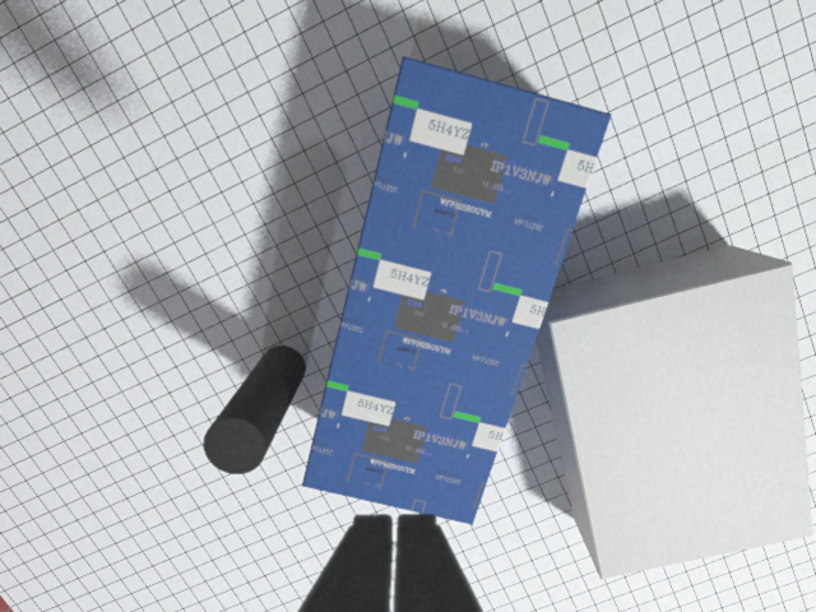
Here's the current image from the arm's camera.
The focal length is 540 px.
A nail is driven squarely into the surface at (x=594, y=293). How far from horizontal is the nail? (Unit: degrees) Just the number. 0
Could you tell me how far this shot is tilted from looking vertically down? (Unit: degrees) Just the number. 15
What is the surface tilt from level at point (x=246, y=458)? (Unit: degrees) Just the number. 0
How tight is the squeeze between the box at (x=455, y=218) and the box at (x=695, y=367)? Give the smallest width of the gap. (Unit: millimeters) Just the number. 7
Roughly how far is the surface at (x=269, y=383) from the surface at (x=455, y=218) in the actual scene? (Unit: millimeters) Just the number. 107
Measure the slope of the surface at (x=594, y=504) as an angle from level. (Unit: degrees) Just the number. 1
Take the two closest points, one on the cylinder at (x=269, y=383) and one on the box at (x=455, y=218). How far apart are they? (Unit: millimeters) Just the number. 15
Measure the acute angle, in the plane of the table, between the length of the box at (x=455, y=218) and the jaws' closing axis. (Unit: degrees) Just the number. 75
